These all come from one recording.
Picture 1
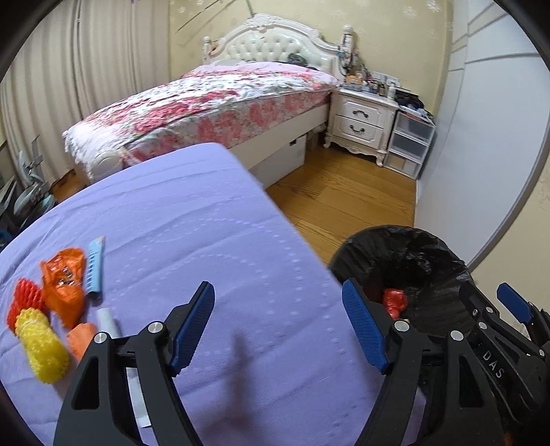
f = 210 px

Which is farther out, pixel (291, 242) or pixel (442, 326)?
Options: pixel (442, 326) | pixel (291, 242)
pixel (442, 326)
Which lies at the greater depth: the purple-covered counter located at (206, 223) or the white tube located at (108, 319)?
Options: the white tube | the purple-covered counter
the purple-covered counter
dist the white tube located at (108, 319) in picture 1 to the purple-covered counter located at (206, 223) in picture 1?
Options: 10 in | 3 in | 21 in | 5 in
5 in
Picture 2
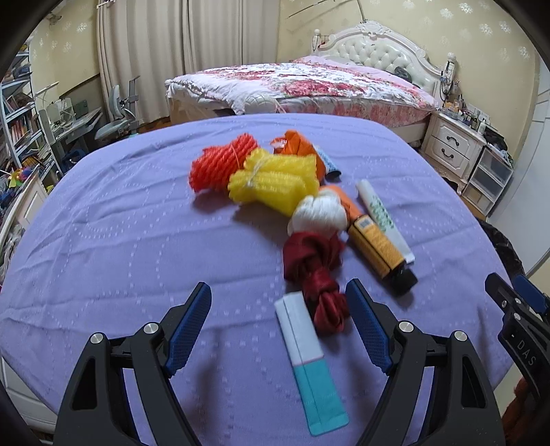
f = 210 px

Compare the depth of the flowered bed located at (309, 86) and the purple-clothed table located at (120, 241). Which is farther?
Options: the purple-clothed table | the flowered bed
the flowered bed
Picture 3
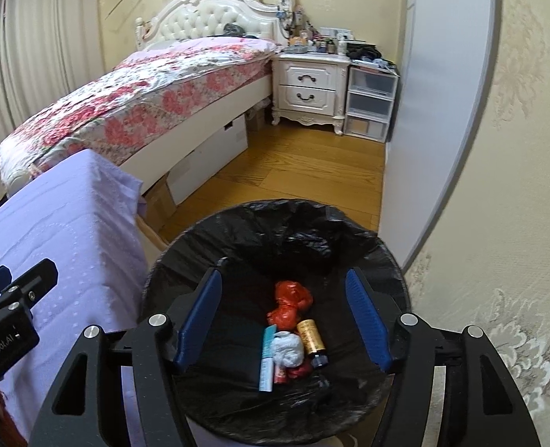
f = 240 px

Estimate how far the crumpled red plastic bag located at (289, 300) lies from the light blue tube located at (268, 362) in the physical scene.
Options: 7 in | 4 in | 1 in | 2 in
4 in
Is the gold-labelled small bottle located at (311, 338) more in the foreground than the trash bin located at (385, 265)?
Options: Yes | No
No
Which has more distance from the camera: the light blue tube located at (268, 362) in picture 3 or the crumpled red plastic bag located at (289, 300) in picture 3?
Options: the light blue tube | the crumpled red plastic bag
the crumpled red plastic bag
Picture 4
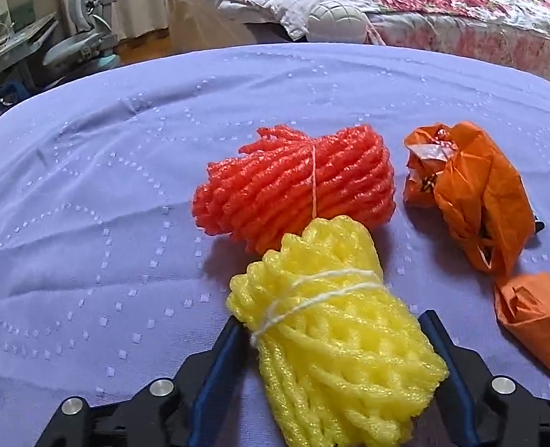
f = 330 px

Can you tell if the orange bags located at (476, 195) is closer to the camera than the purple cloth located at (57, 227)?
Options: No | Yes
Yes
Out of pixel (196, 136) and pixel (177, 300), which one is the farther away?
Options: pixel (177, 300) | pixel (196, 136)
pixel (196, 136)
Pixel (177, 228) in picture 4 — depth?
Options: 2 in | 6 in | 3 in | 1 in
6 in
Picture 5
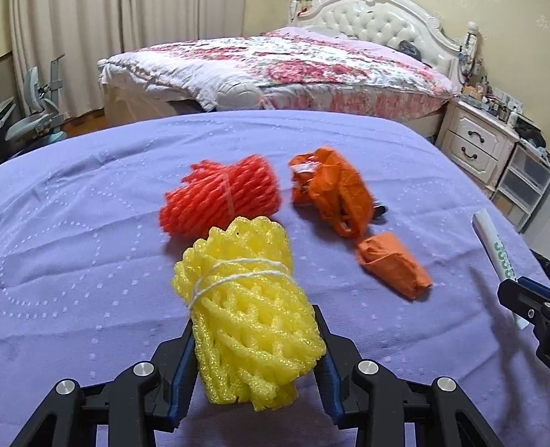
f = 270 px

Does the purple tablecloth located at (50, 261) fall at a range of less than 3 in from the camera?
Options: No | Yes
No
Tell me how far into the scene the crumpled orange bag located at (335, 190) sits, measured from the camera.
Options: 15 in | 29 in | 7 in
7 in
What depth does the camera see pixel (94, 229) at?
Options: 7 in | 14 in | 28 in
7 in
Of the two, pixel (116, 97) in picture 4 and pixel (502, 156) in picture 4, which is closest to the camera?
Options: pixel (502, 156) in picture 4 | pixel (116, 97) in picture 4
pixel (502, 156) in picture 4
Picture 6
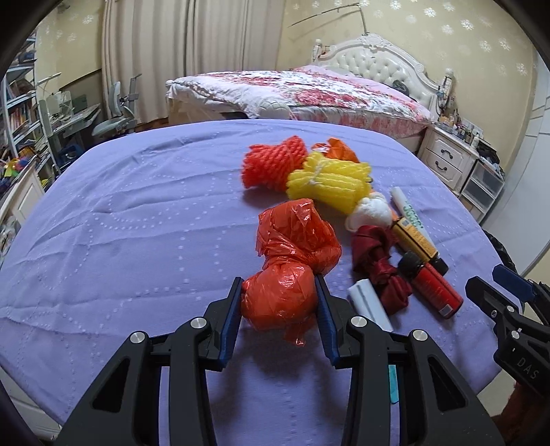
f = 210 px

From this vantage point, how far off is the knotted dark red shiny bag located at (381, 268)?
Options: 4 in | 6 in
6 in
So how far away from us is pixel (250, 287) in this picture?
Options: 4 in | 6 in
4 in
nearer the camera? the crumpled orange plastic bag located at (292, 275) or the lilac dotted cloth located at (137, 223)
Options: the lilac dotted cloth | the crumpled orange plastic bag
the crumpled orange plastic bag
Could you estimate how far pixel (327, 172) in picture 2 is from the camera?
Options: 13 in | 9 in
9 in
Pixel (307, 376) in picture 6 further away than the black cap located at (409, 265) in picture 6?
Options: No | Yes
No
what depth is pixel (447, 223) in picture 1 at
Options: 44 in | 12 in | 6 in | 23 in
23 in
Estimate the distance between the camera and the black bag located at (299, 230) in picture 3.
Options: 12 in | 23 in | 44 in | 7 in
12 in
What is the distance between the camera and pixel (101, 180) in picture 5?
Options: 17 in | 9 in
9 in
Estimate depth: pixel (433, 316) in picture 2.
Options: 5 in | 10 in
5 in
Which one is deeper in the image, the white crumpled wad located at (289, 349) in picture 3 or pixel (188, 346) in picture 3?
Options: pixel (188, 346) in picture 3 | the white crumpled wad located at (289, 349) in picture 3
the white crumpled wad located at (289, 349) in picture 3
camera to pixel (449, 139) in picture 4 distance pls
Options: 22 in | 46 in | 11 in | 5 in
5 in
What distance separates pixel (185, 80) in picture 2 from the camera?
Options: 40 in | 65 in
40 in
